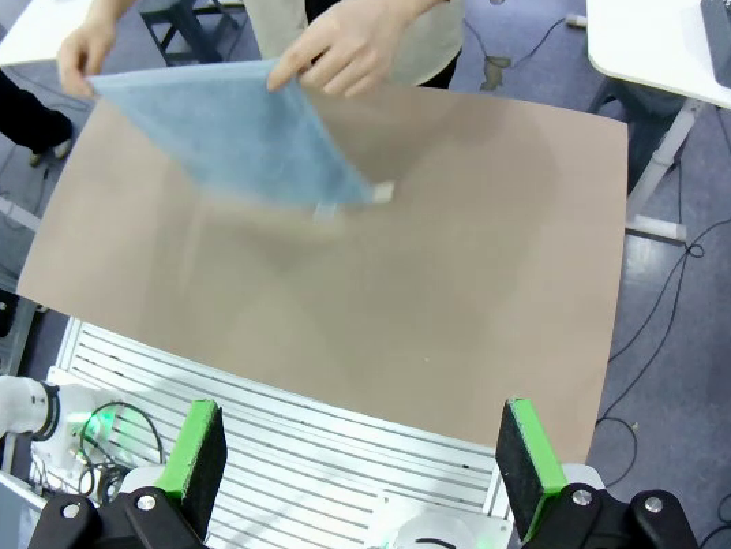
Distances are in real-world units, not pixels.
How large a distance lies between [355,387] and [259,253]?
28.7cm

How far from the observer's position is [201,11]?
7.382 feet

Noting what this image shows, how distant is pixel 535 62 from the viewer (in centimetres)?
191.9

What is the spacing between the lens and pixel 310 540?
811mm

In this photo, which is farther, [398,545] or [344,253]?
[344,253]

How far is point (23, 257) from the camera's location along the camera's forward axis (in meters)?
2.09

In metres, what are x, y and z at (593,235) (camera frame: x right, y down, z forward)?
(0.372, -0.063, 0.749)

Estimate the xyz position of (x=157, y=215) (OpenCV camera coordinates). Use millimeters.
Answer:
(-411, -118, 919)

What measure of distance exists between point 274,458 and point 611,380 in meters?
1.16

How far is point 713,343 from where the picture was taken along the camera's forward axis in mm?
1430

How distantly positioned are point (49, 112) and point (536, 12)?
243.8 centimetres

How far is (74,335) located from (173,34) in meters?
2.00

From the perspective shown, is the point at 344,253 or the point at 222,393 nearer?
the point at 344,253

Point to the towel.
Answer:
(236, 133)

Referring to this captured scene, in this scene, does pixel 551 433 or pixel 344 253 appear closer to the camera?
pixel 551 433

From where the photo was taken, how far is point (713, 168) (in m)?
1.61

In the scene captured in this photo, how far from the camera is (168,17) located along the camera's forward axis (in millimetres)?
1952

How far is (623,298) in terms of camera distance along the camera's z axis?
1553mm
